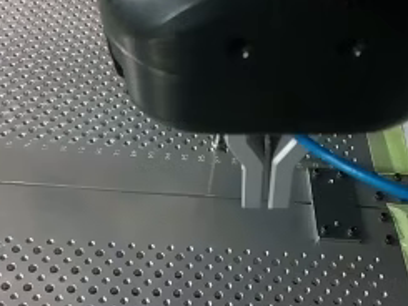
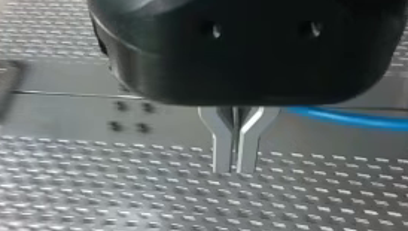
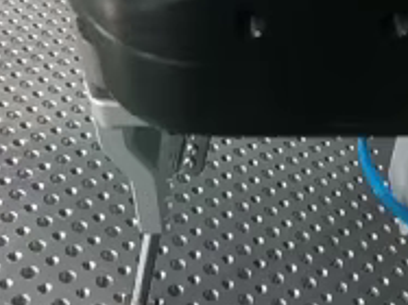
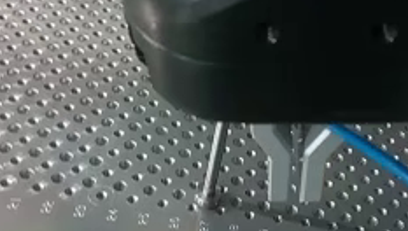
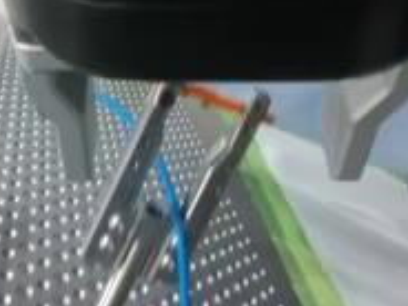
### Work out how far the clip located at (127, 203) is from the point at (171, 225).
about 0.017 metres

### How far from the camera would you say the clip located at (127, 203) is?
about 0.188 metres

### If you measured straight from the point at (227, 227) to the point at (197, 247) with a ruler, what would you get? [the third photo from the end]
about 0.029 metres

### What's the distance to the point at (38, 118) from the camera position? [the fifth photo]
about 0.553 metres

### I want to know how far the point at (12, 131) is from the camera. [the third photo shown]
about 0.455 metres

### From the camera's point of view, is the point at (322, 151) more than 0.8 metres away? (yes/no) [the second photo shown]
no

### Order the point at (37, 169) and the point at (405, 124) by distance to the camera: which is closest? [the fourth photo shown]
the point at (37, 169)

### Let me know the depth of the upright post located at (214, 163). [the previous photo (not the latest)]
about 0.340 metres

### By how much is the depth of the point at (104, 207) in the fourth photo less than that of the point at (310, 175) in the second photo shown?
0.079 metres

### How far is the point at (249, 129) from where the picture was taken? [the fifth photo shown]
about 0.186 metres

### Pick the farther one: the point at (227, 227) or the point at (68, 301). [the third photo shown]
the point at (227, 227)

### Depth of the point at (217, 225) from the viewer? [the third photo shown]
about 0.420 metres

